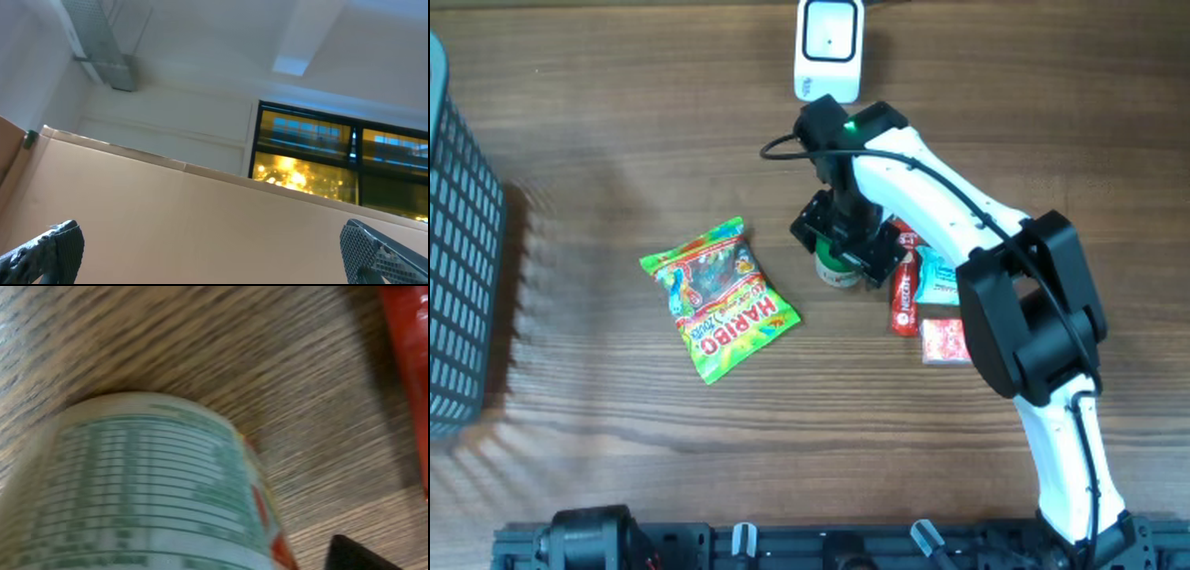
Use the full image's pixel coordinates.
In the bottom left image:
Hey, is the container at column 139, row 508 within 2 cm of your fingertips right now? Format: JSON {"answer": false}
